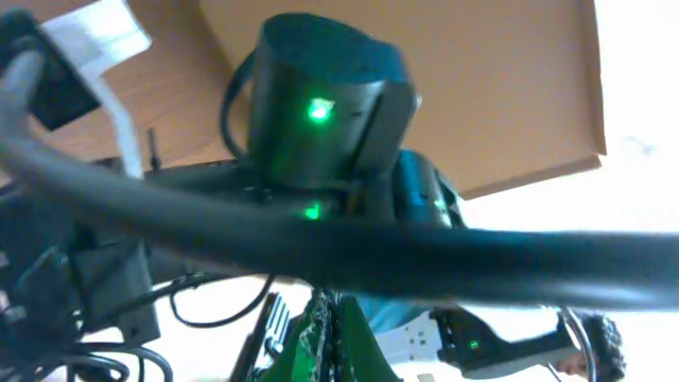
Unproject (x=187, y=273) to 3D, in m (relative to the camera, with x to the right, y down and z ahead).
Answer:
(-0.070, 0.037, 0.156)

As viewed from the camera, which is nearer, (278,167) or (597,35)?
(278,167)

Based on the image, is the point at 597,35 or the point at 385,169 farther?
the point at 597,35

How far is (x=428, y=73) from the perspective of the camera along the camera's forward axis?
824 millimetres

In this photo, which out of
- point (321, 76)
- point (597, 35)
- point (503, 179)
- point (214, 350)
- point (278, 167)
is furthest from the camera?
point (503, 179)

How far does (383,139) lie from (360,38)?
0.046 m

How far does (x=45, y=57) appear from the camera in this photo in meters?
0.128

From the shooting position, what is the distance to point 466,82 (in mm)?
819

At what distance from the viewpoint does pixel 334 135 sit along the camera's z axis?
0.147 meters

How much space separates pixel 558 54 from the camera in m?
0.762

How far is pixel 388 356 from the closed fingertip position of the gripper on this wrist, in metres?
0.385

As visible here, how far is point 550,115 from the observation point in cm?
82.0

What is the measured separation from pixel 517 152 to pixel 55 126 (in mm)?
929

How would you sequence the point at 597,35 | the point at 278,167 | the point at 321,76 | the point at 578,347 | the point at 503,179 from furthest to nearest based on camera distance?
the point at 503,179
the point at 597,35
the point at 578,347
the point at 278,167
the point at 321,76

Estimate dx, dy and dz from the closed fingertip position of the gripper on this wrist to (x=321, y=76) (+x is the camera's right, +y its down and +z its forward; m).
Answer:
(-0.006, -0.076, 0.033)

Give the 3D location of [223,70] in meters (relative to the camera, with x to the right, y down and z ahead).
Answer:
(-0.280, -0.290, 0.823)

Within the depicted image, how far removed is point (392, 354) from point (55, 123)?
415 millimetres

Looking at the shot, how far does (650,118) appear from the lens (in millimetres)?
2007

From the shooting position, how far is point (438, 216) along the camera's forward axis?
20.0 cm

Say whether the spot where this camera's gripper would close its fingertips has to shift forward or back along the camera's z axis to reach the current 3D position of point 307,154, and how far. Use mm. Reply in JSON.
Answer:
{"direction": "forward", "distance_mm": 58}

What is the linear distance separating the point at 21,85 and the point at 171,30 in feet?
2.187

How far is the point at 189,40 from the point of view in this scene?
2.383ft

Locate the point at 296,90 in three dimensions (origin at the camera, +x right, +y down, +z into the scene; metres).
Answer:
(-0.017, -0.038, 0.131)

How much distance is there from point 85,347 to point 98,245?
39 mm

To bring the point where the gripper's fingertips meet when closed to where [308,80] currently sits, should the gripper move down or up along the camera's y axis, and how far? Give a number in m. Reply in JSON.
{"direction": "up", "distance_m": 0.075}

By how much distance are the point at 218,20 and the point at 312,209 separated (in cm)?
82.6

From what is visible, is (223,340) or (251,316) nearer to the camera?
(223,340)
